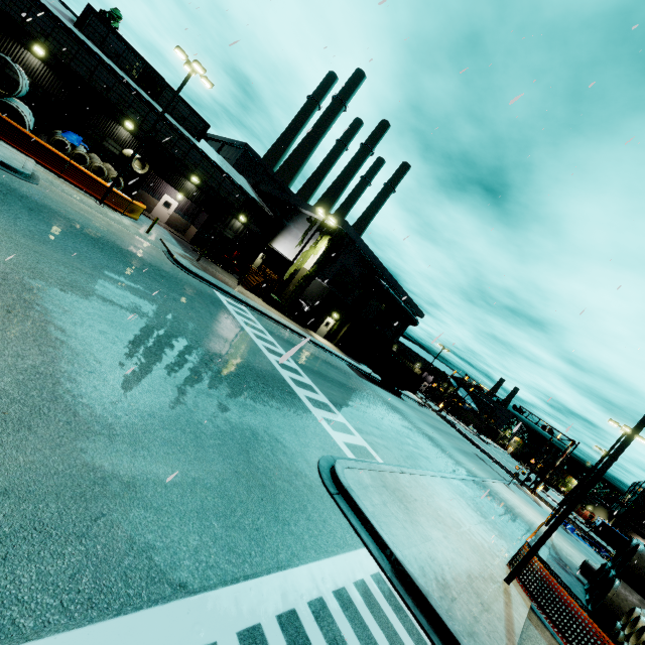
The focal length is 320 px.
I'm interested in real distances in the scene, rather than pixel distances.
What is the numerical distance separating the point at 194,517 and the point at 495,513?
61.1 ft

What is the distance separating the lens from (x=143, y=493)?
15.3 feet

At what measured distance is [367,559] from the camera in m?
6.82

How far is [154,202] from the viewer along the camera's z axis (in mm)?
31031

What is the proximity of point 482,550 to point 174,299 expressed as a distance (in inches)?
586

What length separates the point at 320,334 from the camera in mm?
37031

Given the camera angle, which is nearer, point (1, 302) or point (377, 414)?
point (1, 302)

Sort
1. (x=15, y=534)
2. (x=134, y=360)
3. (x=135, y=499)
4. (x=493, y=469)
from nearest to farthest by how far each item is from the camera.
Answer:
(x=15, y=534)
(x=135, y=499)
(x=134, y=360)
(x=493, y=469)

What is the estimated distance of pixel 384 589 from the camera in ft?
20.9

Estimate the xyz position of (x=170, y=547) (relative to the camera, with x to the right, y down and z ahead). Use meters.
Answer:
(-1.99, 2.95, 4.22)

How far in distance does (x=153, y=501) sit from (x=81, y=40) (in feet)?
103

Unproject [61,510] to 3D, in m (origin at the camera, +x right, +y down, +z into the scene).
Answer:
(-3.03, 2.19, 3.75)

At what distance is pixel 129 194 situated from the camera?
27.9 m

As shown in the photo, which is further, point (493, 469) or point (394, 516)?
point (493, 469)

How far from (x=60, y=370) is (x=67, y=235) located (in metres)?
8.62

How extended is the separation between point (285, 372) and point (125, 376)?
8.91 metres

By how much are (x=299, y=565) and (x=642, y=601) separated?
53.9ft

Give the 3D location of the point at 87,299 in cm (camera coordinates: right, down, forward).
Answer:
(-622, -60, 852)

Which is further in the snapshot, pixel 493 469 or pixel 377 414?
pixel 493 469

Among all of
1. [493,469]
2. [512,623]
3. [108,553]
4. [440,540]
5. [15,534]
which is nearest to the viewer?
[15,534]

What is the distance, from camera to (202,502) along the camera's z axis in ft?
17.1

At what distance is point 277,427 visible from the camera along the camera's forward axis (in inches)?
373

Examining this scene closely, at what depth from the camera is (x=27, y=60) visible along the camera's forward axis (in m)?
21.3
